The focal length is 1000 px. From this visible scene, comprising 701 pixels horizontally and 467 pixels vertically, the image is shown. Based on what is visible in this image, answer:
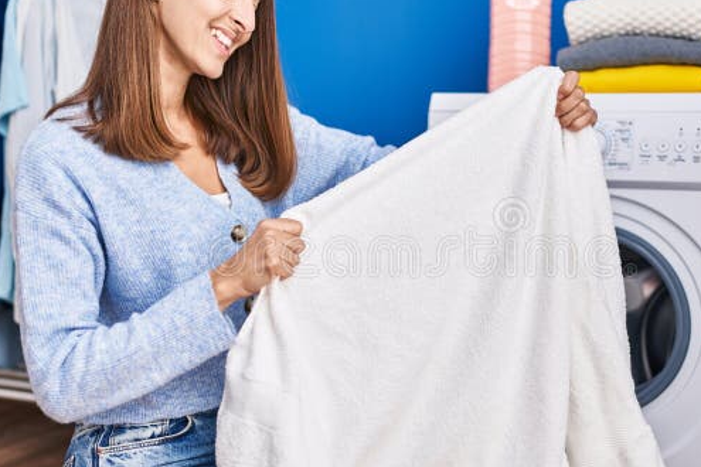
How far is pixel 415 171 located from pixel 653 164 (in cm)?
63

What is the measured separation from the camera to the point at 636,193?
1.73 m

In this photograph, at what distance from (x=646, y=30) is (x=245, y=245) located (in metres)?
0.99

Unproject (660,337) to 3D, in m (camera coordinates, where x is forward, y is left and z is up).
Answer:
(1.84, -0.58, -0.19)

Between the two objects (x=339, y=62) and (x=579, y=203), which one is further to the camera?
(x=339, y=62)

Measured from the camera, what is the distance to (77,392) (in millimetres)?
1173

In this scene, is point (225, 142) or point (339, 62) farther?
point (339, 62)

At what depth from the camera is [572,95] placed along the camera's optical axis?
1323 mm

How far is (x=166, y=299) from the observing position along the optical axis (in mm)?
1194

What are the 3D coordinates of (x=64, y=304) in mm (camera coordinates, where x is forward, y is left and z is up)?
(1210, 336, -84)

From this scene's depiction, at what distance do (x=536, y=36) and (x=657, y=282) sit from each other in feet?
1.94

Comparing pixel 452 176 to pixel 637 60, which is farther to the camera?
pixel 637 60

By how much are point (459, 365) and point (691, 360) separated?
25.7 inches

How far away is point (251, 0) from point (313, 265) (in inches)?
16.5

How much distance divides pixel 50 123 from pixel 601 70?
101 centimetres

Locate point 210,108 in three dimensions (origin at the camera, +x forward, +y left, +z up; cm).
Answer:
(148, 20, 18)

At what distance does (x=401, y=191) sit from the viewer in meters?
1.26

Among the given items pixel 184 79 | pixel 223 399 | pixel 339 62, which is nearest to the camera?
pixel 223 399

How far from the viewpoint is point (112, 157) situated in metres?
1.31

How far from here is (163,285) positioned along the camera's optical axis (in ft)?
4.32

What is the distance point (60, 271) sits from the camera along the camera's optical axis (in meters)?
1.22

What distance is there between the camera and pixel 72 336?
47.1 inches

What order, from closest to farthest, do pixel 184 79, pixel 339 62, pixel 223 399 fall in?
pixel 223 399 → pixel 184 79 → pixel 339 62
